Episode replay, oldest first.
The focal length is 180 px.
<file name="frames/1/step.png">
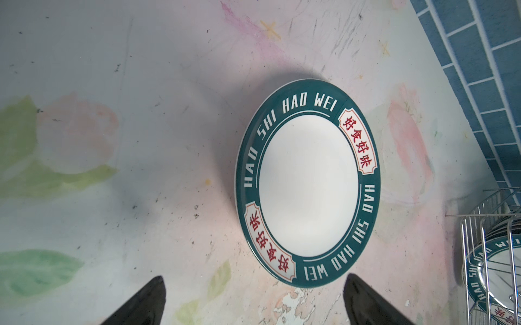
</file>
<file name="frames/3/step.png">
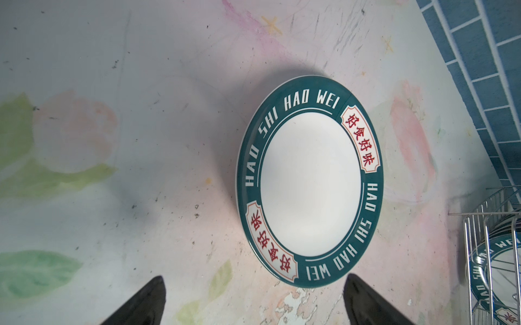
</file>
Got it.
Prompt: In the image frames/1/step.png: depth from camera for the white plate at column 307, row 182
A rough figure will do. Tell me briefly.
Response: About 193 mm from the camera.

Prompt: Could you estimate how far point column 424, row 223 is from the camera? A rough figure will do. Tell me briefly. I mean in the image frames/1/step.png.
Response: About 321 mm.

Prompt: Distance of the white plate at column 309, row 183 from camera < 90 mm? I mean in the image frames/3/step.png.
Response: nope

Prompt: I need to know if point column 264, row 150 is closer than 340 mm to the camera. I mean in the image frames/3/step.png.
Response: yep

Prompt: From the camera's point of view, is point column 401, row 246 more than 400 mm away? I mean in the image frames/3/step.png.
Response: nope

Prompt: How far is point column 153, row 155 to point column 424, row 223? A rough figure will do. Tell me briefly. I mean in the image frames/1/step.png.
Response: Close to 429 mm.

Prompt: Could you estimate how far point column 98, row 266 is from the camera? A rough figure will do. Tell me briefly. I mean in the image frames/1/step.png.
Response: Somewhere near 118 mm.

